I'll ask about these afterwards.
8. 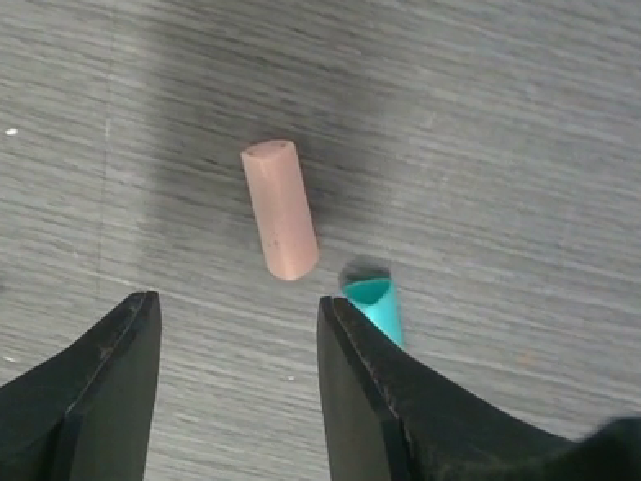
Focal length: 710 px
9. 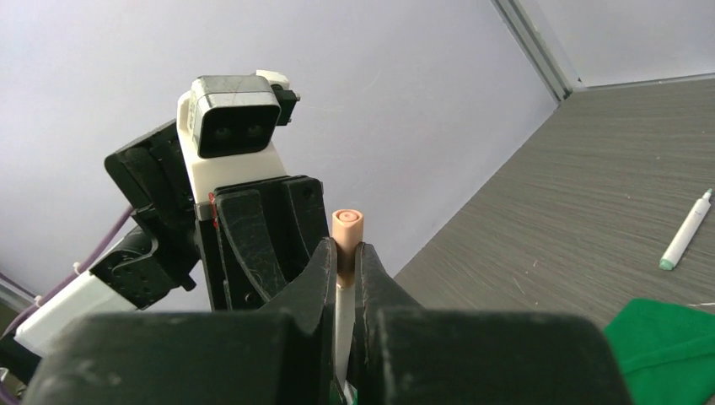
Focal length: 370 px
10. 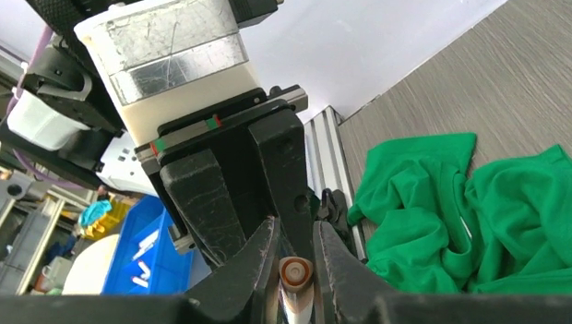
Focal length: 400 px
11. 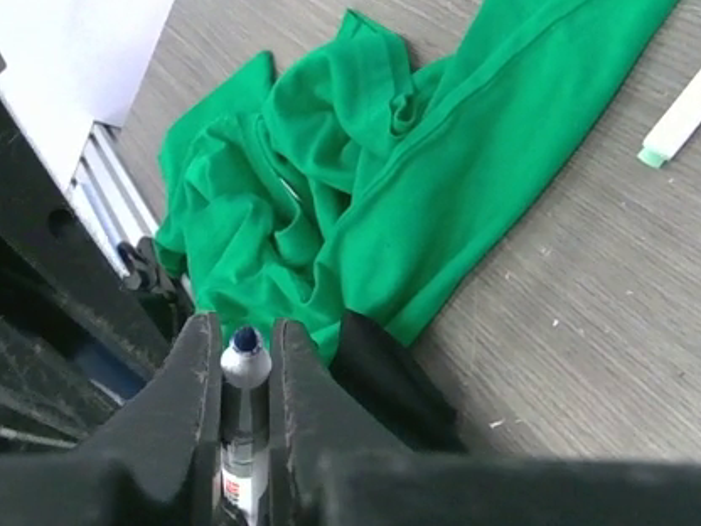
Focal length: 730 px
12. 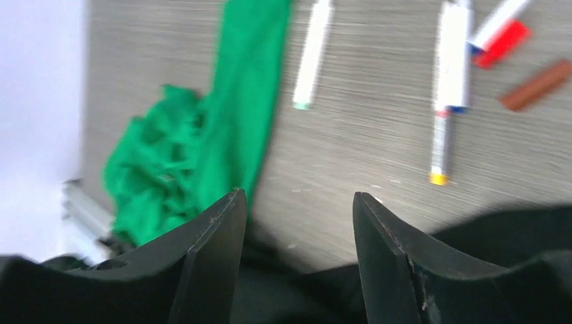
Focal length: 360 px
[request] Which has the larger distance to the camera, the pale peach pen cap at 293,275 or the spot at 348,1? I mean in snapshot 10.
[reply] the spot at 348,1
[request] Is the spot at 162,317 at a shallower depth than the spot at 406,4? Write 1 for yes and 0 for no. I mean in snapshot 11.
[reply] 0
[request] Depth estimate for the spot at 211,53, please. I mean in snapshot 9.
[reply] 0.619 m
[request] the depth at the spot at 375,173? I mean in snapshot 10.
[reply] 0.547 m
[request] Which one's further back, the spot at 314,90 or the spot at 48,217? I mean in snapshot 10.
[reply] the spot at 48,217
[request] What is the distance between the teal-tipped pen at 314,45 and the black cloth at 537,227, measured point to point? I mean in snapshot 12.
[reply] 0.220 m
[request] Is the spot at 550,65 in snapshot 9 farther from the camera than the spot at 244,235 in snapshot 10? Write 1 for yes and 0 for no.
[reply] 1
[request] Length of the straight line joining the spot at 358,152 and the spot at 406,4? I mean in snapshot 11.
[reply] 0.102 m
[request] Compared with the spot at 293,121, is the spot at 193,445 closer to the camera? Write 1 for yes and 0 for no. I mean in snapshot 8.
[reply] 0
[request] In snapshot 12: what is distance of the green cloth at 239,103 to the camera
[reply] 0.365 m
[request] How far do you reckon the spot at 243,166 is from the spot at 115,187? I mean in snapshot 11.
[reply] 0.254 m
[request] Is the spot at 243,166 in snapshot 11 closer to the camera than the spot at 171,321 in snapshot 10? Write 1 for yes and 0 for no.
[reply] 0
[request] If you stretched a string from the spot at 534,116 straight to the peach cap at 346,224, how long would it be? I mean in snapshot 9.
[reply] 0.808 m
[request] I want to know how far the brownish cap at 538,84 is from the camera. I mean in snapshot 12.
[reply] 0.207 m
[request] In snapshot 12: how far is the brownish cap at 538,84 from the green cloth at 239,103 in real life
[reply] 0.255 m
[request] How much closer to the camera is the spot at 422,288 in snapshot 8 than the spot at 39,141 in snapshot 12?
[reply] 0.495 m
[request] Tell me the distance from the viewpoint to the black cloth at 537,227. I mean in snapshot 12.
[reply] 0.214 m
